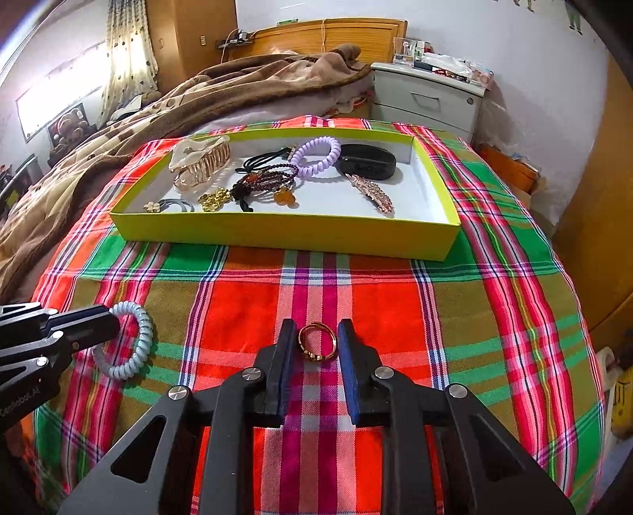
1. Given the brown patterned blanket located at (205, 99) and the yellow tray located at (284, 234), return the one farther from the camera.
the brown patterned blanket
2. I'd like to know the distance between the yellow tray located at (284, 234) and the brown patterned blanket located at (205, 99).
58.5 cm
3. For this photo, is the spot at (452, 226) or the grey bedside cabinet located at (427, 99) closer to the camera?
the spot at (452, 226)
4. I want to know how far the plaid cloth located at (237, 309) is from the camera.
13.6 cm
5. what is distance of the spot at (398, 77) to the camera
60.4 cm
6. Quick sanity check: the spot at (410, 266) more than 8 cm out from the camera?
yes
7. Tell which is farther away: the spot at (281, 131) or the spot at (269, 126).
the spot at (269, 126)
